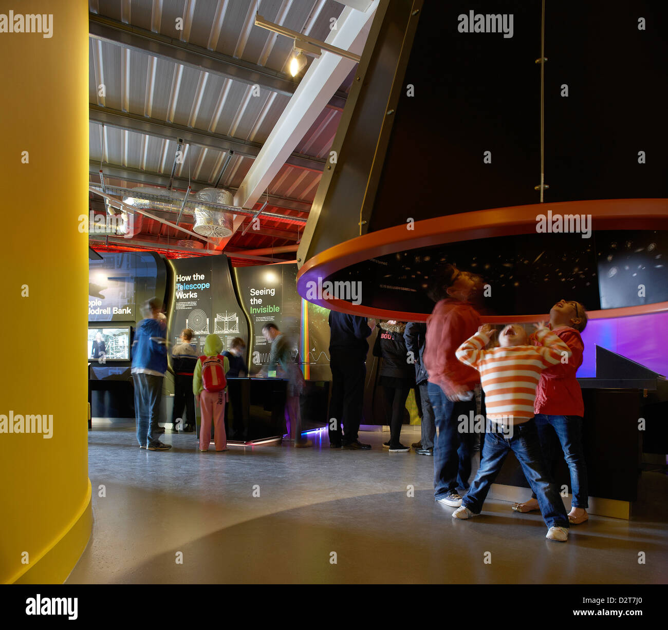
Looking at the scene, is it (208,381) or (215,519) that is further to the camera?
(208,381)

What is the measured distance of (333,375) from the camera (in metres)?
5.98

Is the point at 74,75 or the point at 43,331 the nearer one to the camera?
the point at 43,331

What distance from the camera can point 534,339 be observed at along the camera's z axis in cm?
307

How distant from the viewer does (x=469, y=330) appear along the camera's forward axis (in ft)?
10.3

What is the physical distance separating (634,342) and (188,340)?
6.03 meters

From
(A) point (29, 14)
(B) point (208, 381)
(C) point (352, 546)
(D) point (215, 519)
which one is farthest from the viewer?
(B) point (208, 381)

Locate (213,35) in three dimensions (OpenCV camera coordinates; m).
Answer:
(-1.34, -3.10, 5.45)

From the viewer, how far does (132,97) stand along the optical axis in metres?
6.75

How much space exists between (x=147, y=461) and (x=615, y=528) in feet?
13.7

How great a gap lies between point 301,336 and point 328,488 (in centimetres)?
575

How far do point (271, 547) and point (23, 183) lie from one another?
1989mm

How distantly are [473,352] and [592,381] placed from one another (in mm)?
2255

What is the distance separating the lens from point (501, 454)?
291 centimetres

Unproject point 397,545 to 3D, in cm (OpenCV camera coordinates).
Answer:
(33, 119, 254)

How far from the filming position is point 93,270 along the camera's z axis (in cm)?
955

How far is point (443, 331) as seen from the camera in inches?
124

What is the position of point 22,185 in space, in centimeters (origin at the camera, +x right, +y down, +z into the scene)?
(-117, -49, 185)

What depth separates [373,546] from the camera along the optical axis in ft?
8.26

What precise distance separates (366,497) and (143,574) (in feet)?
5.76

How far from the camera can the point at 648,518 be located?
316 centimetres

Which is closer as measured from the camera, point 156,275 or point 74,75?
point 74,75

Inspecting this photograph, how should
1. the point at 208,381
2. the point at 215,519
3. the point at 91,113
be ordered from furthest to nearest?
the point at 91,113 → the point at 208,381 → the point at 215,519
